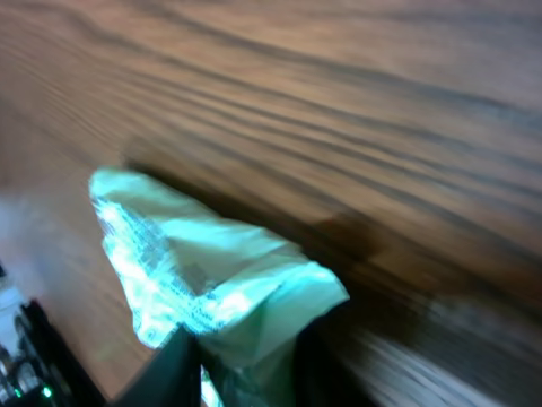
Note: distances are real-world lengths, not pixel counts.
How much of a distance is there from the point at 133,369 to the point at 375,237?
0.781ft

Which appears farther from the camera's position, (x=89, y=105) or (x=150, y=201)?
(x=89, y=105)

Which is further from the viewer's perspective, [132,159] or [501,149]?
[132,159]

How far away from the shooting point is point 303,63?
83 mm

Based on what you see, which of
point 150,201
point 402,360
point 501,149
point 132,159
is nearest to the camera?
point 501,149

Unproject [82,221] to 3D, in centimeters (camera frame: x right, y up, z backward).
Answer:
(-11.8, -1.1, -22.4)

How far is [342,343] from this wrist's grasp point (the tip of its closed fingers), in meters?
0.03

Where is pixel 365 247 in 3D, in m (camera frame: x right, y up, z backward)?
(0.022, -0.010, -0.088)

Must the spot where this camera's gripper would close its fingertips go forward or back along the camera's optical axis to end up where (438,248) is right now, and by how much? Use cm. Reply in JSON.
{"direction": "back", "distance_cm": 1.9}

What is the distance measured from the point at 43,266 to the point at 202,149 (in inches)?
12.83

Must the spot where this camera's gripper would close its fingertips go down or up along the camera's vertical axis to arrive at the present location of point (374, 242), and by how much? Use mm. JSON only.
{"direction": "up", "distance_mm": 25}

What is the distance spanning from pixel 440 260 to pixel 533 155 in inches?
1.05

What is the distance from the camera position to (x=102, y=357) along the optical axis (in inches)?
12.28

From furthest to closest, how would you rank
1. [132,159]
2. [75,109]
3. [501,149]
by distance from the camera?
[75,109] → [132,159] → [501,149]

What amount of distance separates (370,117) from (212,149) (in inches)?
2.15

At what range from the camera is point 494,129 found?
0.06 metres

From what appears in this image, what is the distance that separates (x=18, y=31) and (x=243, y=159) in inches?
7.02

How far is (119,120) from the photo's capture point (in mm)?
150

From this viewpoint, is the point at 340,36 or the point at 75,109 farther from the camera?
the point at 75,109

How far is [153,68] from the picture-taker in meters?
0.12

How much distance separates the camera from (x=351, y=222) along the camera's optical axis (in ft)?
0.29

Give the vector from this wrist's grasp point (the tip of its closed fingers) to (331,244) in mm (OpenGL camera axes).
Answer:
(19, 24, 0)

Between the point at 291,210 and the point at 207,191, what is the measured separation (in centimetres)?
3.7

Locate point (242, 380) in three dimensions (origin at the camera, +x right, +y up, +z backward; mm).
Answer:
(-6, -37, -77)

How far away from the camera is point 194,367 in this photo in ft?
0.23

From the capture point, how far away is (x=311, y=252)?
3.97 inches

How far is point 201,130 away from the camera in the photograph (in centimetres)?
11.5
